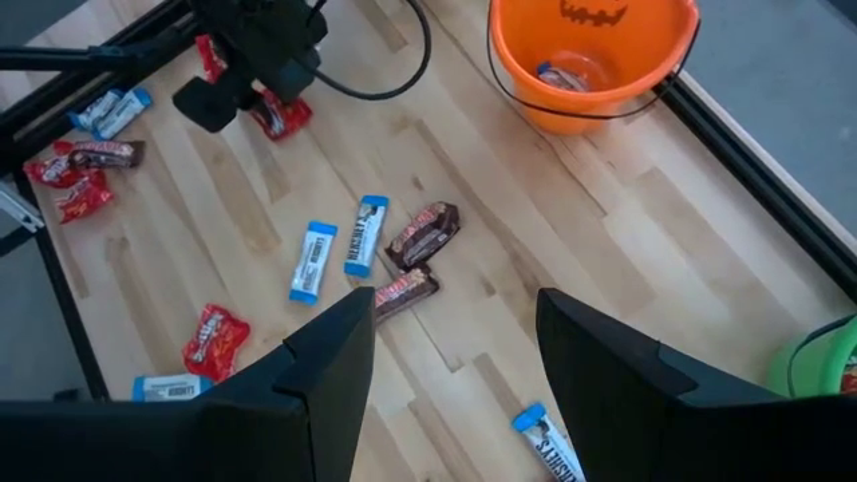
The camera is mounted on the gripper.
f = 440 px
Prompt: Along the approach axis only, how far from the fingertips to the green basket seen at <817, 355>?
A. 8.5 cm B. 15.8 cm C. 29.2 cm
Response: B.

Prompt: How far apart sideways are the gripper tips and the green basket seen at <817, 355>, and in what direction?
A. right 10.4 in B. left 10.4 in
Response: A.

